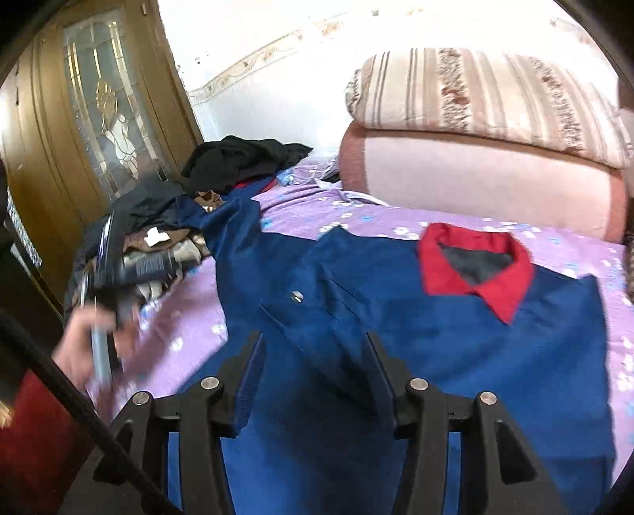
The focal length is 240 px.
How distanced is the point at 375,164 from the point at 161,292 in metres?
0.56

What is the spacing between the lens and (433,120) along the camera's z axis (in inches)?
14.94

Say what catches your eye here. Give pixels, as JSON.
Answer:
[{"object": "bed", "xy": [570, 245]}]

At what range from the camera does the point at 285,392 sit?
0.23 m

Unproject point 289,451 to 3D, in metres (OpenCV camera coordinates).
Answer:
(-0.021, 0.164, 0.177)

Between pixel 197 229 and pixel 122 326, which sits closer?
pixel 122 326

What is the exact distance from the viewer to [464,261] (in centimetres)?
30.1

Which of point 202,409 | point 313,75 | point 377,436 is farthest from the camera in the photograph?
point 313,75

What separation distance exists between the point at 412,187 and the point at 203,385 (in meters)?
0.55

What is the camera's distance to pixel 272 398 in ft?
0.75

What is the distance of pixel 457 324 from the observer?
239 millimetres

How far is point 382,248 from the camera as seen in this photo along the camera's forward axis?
0.38 metres

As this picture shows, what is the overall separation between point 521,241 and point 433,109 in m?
0.31

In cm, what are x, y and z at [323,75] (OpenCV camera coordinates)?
(3.8, -70.8, 66.1)

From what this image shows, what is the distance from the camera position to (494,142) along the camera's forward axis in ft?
1.10

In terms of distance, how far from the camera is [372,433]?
7.04 inches

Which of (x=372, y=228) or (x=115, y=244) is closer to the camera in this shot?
(x=115, y=244)

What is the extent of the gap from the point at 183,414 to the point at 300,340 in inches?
8.43
